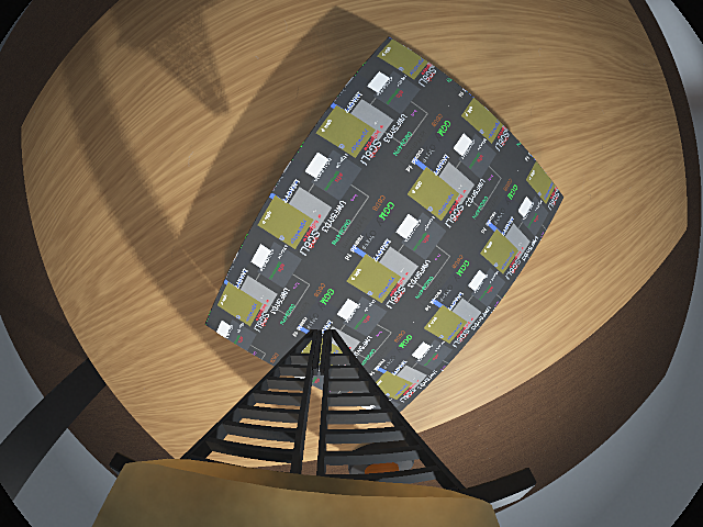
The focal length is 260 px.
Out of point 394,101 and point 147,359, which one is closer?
point 394,101

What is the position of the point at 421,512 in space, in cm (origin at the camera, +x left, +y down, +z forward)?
(-0.7, 2.7, 1.8)

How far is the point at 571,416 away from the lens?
54.86 inches

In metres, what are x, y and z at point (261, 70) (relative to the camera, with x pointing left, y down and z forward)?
(0.074, -0.159, 0.162)

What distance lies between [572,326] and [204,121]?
0.471m

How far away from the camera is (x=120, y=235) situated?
0.190 meters

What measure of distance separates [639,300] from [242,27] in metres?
2.662

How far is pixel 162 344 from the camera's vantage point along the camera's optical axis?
0.737 ft

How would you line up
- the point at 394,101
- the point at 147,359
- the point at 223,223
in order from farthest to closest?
the point at 147,359 → the point at 223,223 → the point at 394,101

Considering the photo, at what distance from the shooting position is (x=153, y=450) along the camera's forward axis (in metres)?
1.281

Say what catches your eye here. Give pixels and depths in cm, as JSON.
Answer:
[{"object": "box", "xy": [389, 228], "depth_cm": 15.6}]

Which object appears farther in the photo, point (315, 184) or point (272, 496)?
point (315, 184)

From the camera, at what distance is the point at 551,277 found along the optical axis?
22.4 centimetres

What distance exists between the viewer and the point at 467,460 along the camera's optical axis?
136.6 cm

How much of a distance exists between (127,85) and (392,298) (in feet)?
1.089

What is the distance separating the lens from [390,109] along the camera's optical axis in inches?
5.35

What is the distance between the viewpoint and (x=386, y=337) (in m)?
0.176

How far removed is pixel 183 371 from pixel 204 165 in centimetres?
22.5
